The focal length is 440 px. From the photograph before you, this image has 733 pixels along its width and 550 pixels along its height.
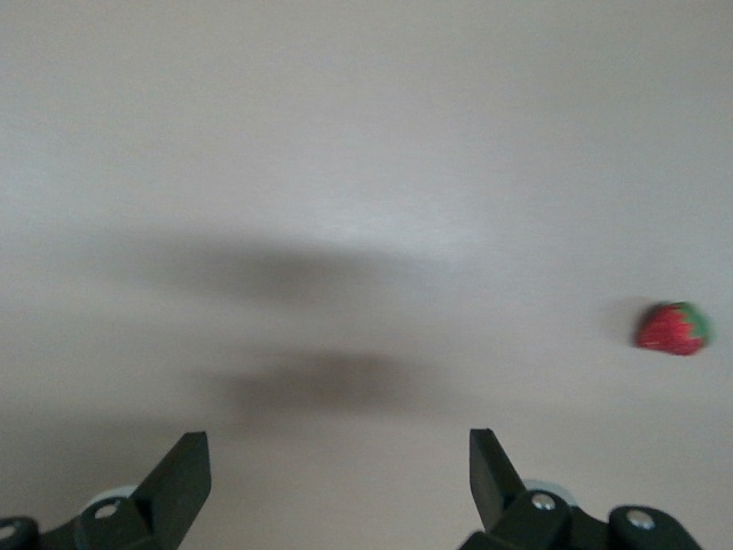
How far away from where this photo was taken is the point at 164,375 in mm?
269

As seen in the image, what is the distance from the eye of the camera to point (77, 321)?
0.266 meters

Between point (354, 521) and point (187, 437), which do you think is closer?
point (187, 437)

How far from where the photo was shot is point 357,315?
0.892 ft

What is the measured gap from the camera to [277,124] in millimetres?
265

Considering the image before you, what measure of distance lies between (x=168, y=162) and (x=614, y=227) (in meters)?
0.278

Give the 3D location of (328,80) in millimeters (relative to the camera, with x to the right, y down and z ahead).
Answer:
(-25, -118, 266)

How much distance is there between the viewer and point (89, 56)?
0.260 metres

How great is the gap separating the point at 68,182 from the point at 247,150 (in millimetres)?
109

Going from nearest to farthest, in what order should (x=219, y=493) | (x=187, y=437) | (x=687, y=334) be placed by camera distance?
1. (x=187, y=437)
2. (x=687, y=334)
3. (x=219, y=493)

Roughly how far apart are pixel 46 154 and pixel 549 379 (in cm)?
33.6

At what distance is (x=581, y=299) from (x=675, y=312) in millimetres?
51

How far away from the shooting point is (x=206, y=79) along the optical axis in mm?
263

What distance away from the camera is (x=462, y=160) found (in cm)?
27.4

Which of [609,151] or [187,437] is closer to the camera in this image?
[187,437]

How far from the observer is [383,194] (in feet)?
0.887

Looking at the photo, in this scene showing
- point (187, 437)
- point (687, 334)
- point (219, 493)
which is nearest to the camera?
point (187, 437)

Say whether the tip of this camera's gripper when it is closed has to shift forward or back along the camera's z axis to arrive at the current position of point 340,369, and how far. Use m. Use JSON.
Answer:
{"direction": "forward", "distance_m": 0.111}

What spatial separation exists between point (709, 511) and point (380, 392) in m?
0.229

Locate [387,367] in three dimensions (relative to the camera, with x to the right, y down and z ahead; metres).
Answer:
(0.011, 0.056, 0.274)

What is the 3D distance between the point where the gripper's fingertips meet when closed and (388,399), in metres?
0.115

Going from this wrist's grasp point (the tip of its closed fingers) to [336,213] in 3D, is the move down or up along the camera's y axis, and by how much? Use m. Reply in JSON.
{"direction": "up", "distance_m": 0.098}

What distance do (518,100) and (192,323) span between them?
24.3 centimetres

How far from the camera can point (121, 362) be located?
268 millimetres

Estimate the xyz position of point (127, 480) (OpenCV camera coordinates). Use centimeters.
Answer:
(-15.1, 12.7, 27.4)

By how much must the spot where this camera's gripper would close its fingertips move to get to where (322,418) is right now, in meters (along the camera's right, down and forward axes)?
(-0.018, 0.028, 0.110)
